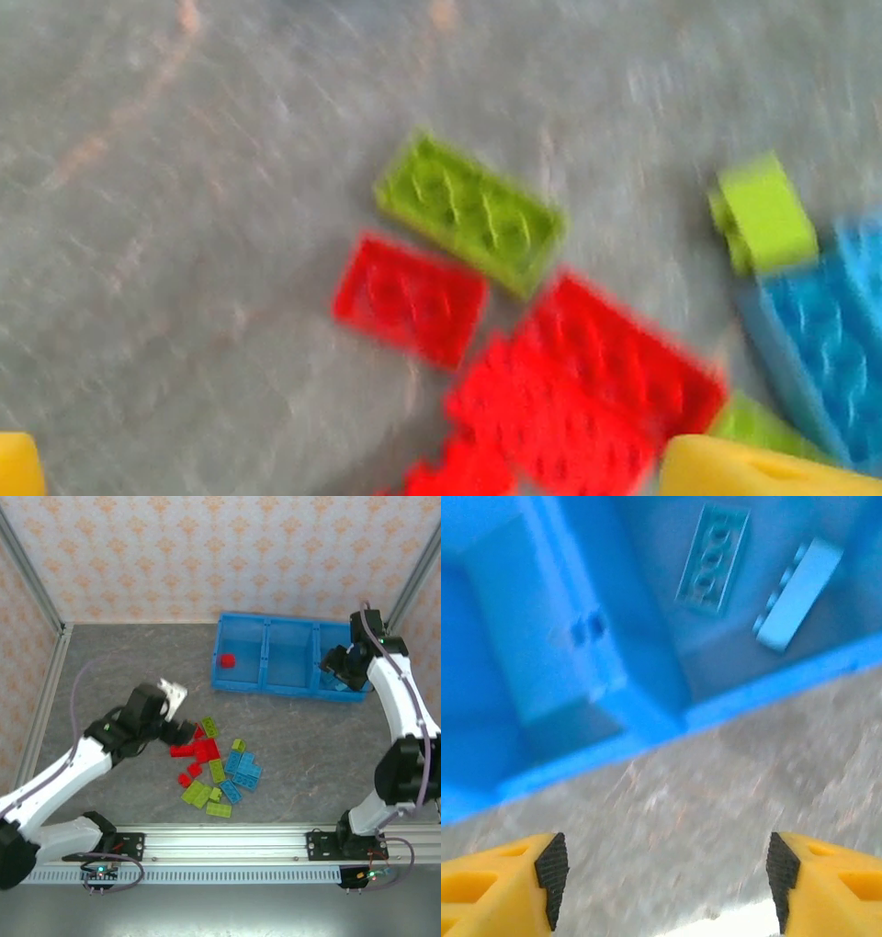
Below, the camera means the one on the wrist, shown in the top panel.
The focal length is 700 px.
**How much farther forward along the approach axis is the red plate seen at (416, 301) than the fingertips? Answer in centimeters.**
13.6 cm

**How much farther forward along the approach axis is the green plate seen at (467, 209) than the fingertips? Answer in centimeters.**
16.1 cm

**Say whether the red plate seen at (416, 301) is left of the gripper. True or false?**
False

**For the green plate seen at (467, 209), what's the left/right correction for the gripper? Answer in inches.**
Right 1.7 in

